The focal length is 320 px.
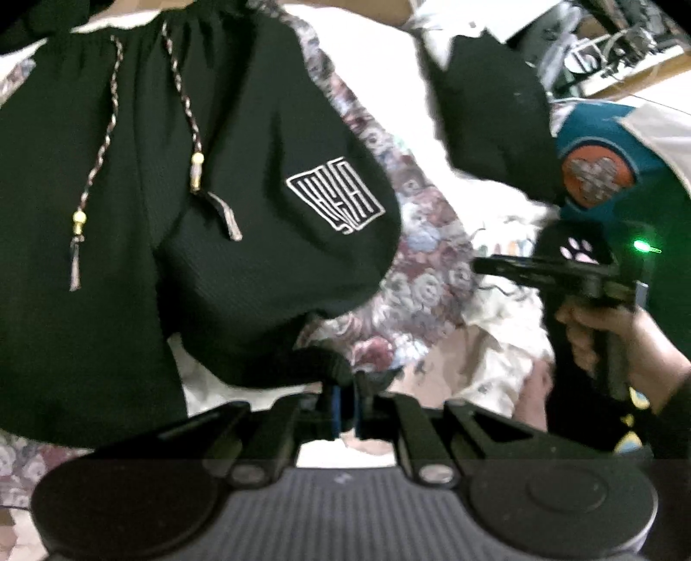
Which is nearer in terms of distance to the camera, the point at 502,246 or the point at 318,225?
the point at 318,225

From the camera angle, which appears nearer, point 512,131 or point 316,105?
point 316,105

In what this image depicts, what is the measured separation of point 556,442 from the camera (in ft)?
0.201

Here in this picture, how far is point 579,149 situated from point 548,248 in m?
0.213

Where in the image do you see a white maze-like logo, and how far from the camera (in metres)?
[334,196], 0.287 metres

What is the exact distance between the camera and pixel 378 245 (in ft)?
0.990

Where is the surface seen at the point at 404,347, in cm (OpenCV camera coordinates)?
(5.8, 4.2, 29.7)

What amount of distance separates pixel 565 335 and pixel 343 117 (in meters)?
0.431

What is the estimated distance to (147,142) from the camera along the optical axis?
0.221m

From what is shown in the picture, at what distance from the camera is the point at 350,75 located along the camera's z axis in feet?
1.080

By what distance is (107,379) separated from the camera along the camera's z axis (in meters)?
0.194

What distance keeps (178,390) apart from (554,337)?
1.624 ft

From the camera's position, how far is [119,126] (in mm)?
208

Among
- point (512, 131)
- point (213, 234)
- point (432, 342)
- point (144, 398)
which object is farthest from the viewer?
point (512, 131)

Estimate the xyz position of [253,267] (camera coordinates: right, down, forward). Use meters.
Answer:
(-0.071, -0.028, 0.246)

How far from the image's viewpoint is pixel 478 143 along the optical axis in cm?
35.3

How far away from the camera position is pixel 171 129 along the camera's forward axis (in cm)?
23.2

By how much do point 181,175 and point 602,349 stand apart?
1.374ft
